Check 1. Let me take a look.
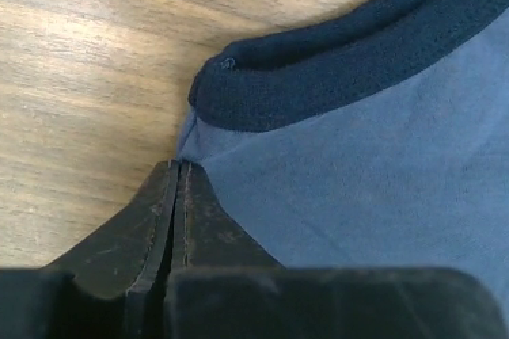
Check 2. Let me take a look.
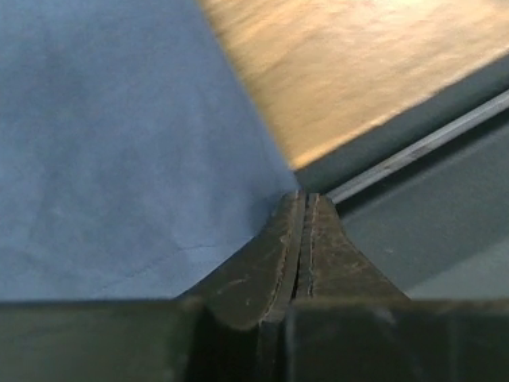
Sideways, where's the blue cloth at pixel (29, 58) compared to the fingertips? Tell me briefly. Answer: Roughly 70 millimetres left.
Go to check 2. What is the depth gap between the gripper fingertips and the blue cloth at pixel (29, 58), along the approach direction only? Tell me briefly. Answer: Around 19 millimetres forward.
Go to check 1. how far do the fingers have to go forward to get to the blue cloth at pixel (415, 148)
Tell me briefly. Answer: About 9 millimetres.
